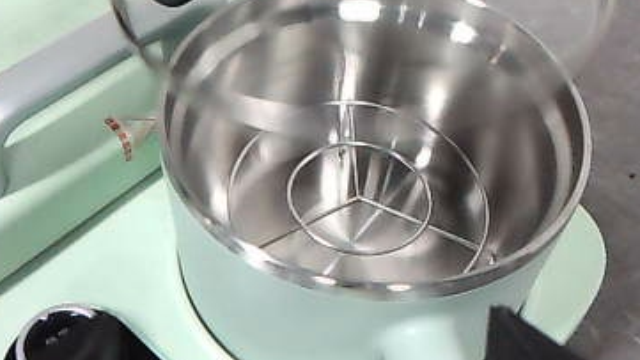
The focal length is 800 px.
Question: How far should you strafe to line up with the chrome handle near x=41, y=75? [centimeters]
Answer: My estimate is 10.2 centimeters to the left.

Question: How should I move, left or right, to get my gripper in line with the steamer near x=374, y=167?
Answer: Right, judging by the image.

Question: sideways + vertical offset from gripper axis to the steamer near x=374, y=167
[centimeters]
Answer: Shift 3.1 centimeters to the right and 6.1 centimeters down.

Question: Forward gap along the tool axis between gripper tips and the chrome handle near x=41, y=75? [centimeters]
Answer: Looks like 19.7 centimeters.

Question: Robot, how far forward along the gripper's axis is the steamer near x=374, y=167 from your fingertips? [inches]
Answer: Around 8.3 inches forward.

